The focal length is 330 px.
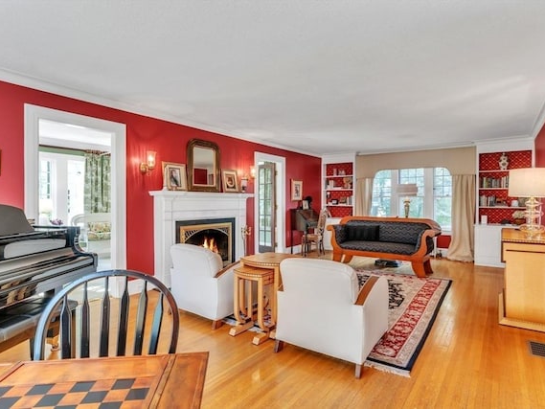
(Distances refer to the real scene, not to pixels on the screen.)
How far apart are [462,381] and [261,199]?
5618 mm

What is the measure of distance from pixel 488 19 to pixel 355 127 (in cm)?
317

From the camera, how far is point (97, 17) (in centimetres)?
214

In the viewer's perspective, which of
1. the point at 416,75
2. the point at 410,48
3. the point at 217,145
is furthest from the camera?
the point at 217,145

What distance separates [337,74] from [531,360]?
2834mm

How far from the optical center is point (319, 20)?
2.17 metres

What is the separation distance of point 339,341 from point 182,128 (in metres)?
3.74

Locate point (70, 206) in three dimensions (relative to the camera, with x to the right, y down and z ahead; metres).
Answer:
(-4.20, 0.04, 6.88)

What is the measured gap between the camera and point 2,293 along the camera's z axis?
5.87 ft

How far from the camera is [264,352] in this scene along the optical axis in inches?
106

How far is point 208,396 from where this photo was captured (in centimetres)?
208

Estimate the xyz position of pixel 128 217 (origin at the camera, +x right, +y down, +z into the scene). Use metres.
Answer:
(-1.81, 0.17, 4.17)

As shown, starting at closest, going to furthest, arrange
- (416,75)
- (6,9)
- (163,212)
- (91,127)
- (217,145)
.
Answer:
(6,9) < (416,75) < (91,127) < (163,212) < (217,145)

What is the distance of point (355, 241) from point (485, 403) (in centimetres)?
423

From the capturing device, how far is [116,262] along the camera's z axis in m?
4.04

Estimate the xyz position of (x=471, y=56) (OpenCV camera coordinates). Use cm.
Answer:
(162, -120, 269)

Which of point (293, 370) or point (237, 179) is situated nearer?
point (293, 370)

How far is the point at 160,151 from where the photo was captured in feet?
15.0

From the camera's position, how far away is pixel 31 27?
2.28 meters

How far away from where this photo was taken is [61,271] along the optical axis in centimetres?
222

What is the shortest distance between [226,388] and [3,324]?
4.54 ft

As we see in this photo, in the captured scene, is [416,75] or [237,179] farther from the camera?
[237,179]

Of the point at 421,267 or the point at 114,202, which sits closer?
the point at 114,202
